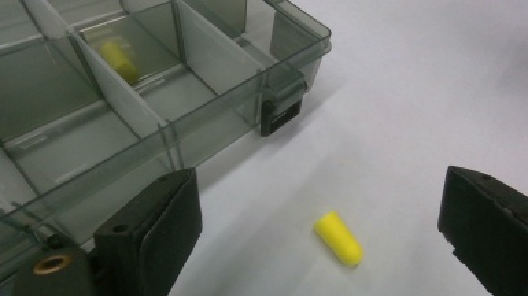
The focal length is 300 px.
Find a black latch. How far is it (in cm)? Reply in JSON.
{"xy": [281, 114], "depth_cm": 15.1}
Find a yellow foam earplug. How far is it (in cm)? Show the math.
Location: (338, 239)
Edge pixels: (320, 217), (359, 263)
Apparent size = sqrt((359 - 320)^2 + (263 - 217)^2) = 60 px
Real size ≈ 2.6 cm
Depth = focal length * real size / apparent size = 300 * 2.6 / 60 = 13.0 cm
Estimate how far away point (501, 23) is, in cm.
28.1
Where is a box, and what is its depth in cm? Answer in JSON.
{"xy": [103, 117], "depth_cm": 14.9}
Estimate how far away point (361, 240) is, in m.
0.14
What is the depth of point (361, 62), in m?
0.21
